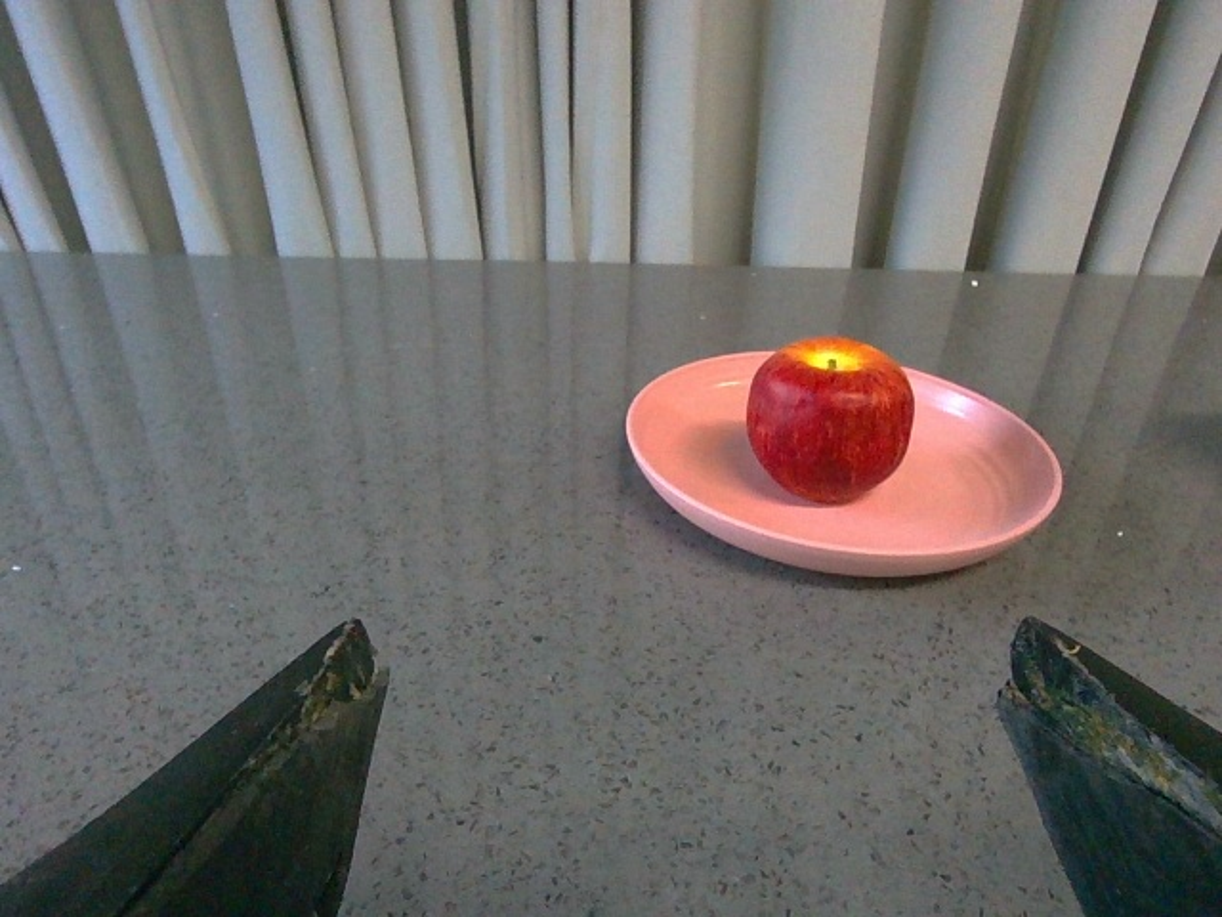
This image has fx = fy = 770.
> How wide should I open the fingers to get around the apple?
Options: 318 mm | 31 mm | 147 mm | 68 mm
68 mm
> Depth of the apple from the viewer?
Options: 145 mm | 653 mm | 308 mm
308 mm
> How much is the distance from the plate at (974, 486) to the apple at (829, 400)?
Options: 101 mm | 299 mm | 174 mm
101 mm
